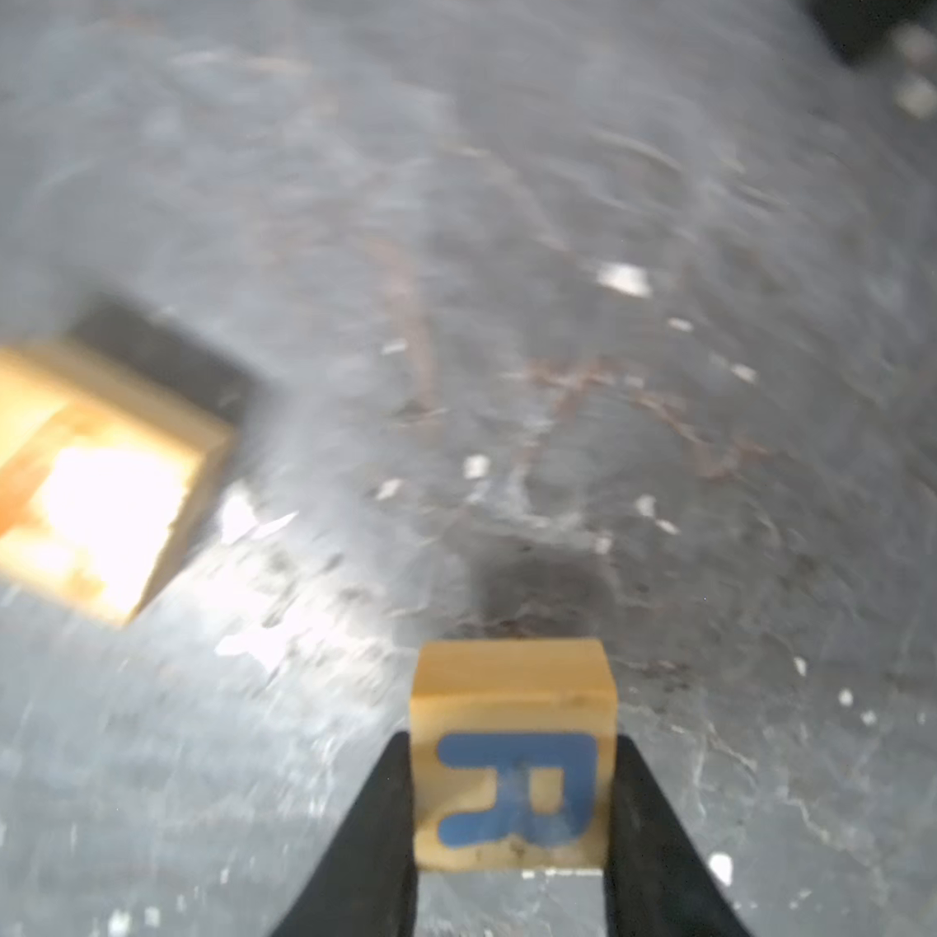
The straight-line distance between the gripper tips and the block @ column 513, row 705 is 2.1cm.
